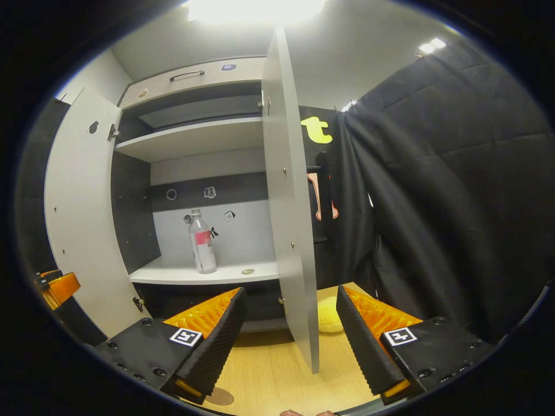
- For this image, determine the depth of the point at (187, 326). (Unit: m)
= 0.078
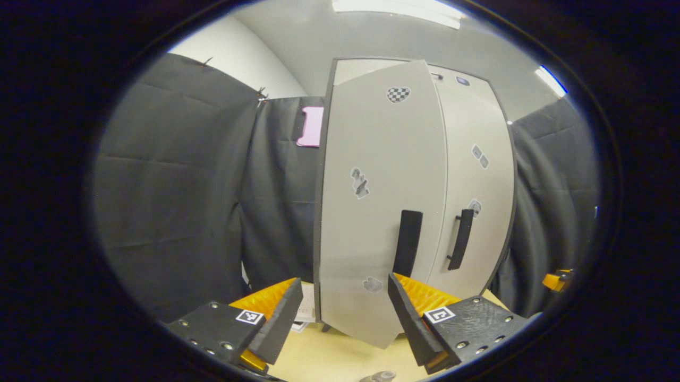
- For this image, determine the depth of the point at (235, 181). (Unit: m)
= 0.891
